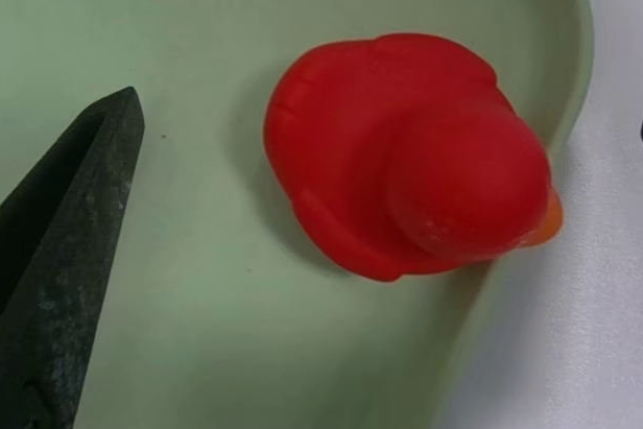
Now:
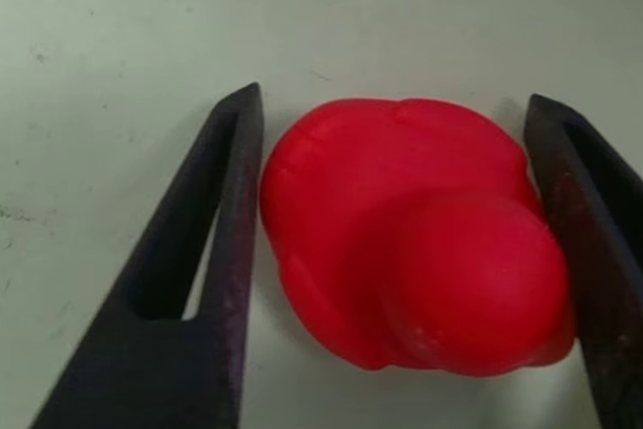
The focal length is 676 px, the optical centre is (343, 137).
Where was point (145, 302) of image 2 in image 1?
on the gripper
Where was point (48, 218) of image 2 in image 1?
out of view
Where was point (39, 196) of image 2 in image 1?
out of view
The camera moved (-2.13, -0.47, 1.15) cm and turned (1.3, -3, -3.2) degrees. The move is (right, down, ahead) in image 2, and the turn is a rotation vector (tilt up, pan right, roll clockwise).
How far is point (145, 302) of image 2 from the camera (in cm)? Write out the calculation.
In image 1: it moves with the camera, so can't triangulate
Depth by eye ≈ 9.1 cm
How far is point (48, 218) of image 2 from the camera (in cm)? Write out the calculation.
In image 1: out of view, so can't triangulate
Depth by eye ≈ 12.8 cm
